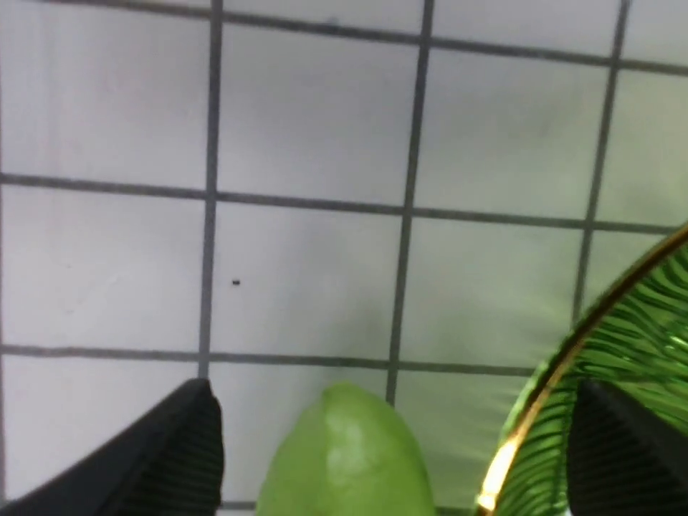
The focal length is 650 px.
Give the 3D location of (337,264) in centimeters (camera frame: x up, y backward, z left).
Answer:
(-0.2, -16.3, 0.2)

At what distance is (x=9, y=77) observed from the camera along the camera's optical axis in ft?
0.490

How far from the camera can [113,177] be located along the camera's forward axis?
0.155 metres

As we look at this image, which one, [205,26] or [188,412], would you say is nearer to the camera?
[188,412]

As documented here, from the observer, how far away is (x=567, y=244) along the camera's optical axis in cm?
16.7

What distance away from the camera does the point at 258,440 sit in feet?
0.556

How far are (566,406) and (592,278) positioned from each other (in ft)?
0.114

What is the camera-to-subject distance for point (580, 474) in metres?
0.110

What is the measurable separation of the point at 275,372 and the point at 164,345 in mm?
28

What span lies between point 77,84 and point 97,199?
0.026m

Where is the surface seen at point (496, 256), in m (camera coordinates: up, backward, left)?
(0.000, -0.165, -0.039)

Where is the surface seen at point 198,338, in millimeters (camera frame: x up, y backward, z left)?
(-20, -163, 36)

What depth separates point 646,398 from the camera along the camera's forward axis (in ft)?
0.565

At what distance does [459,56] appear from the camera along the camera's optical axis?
156 millimetres

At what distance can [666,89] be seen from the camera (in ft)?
0.527

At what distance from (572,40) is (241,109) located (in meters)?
0.082

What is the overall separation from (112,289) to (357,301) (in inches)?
2.33

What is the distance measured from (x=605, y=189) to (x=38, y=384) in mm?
150

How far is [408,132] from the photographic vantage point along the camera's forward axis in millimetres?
158

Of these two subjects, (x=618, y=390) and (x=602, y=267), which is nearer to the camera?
(x=618, y=390)

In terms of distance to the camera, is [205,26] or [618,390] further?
[205,26]
